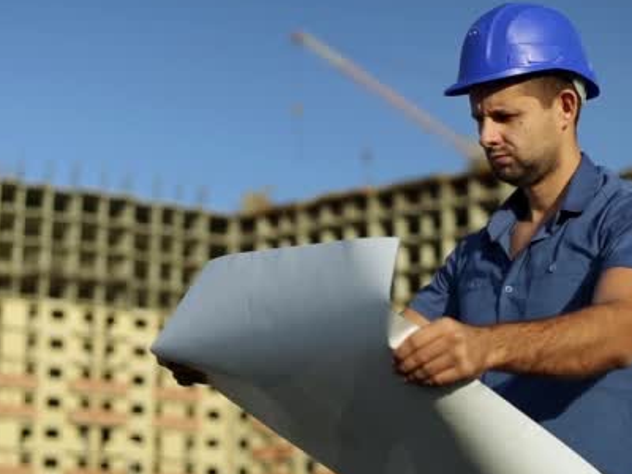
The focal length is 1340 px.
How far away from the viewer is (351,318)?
8.57 ft

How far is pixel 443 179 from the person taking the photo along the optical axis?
5672 centimetres

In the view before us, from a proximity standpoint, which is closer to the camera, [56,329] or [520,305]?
[520,305]

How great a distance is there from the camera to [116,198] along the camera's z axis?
57849 millimetres

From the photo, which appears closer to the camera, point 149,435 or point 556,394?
point 556,394

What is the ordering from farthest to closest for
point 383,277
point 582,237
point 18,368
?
point 18,368 → point 582,237 → point 383,277

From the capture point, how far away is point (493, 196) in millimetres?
55405

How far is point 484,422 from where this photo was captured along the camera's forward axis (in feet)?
8.54

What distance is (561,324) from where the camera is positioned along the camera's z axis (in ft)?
8.66

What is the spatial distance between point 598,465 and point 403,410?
1.66ft

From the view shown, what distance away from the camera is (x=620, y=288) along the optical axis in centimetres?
277

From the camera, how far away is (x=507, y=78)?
3.11 meters

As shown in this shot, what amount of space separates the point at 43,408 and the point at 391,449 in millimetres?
55228

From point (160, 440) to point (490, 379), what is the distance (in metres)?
57.0

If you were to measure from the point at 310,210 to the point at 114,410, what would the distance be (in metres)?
12.6

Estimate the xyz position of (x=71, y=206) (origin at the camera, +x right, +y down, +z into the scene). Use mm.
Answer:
(-10354, -1307, 56897)

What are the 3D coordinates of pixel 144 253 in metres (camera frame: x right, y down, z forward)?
(-7.49, 0.72, 58.63)

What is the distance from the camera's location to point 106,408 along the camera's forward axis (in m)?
58.3

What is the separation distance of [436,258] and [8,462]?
19571mm

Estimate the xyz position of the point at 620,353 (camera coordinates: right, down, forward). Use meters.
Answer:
(0.60, 0.23, 2.68)

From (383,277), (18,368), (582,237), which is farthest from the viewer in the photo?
(18,368)

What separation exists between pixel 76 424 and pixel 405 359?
56064 millimetres
